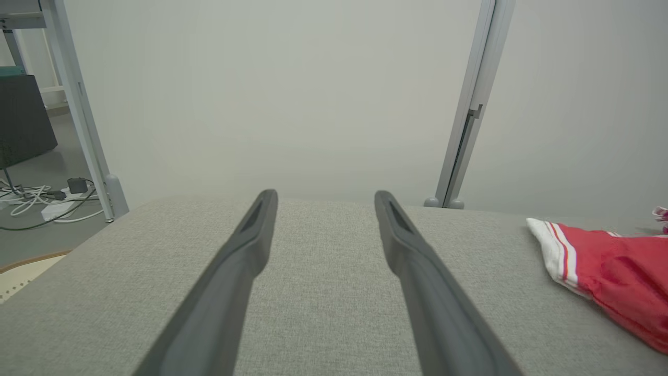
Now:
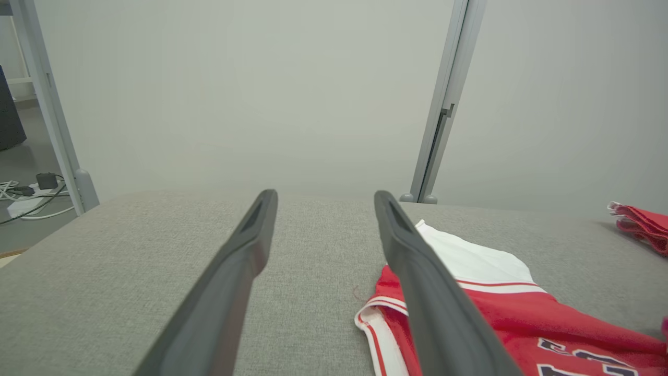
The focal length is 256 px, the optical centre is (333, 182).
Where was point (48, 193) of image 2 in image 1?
[79, 197]
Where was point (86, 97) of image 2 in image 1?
[116, 105]
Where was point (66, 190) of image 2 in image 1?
[95, 194]
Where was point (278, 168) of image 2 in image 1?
[301, 173]
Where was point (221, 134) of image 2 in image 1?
[245, 139]
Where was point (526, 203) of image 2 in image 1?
[559, 207]
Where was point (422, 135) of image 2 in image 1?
[448, 137]
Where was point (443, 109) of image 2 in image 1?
[471, 110]
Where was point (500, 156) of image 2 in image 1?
[531, 158]
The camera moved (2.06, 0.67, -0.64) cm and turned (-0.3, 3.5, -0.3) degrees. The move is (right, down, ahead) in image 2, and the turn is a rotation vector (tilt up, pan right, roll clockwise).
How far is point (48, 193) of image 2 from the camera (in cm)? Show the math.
Same point in image 1: (79, 197)
Lens distortion: too large to triangulate
Depth ~ 100.6 cm
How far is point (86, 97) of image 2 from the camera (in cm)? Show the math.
Same point in image 1: (116, 105)
Lens distortion: too large to triangulate
Depth ~ 62.5 cm
